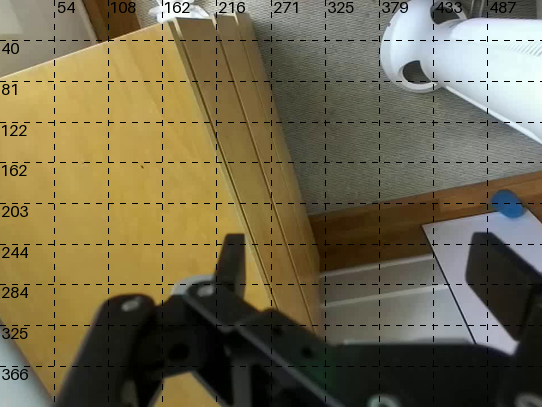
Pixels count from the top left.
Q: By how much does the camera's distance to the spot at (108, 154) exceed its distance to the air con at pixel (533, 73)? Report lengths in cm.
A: 14.8
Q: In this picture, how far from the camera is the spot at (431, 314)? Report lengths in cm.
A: 114.9
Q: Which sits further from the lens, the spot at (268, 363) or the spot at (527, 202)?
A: spot at (527, 202)
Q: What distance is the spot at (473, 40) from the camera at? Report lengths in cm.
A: 66.4
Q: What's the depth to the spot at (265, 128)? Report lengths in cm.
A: 100.8
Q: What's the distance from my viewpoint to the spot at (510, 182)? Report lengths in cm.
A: 136.0
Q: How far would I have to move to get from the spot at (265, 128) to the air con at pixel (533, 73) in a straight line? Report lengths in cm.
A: 63.0
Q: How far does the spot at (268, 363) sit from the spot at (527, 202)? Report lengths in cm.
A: 155.7
